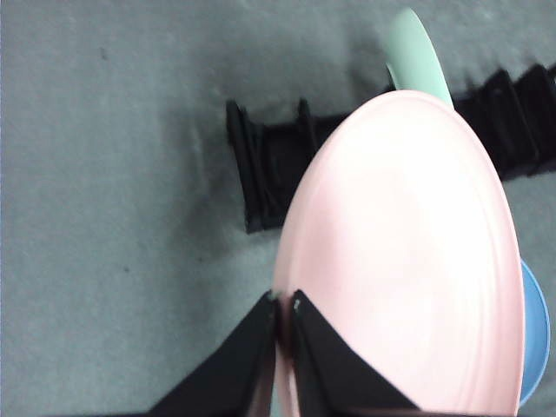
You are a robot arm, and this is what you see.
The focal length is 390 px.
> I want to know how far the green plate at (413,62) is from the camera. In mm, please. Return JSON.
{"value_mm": 302}
